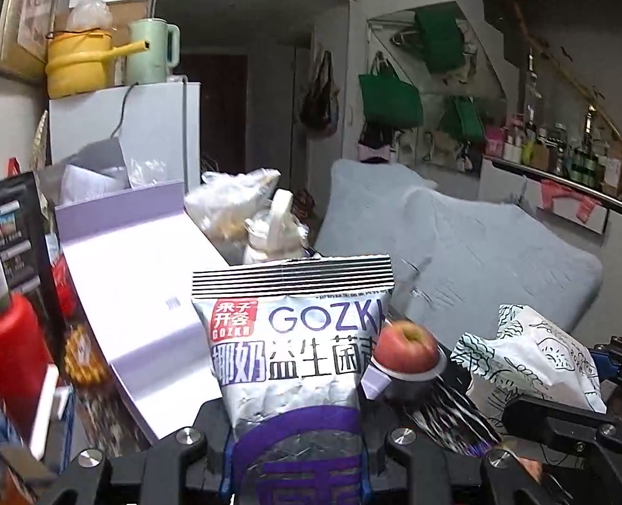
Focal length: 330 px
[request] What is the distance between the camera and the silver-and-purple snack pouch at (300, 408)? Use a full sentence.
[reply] The silver-and-purple snack pouch at (300, 408) appears at a camera distance of 7.2 centimeters.
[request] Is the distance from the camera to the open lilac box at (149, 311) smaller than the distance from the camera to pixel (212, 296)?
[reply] no
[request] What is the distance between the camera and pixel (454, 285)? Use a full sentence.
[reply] In this image, the depth of pixel (454, 285) is roughly 59.5 centimeters.
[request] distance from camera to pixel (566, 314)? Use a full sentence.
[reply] Measured from the camera, pixel (566, 314) is 41.0 centimeters away.
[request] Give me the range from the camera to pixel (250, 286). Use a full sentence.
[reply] Pixel (250, 286) is at a depth of 10.1 centimeters.
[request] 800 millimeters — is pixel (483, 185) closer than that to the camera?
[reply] no
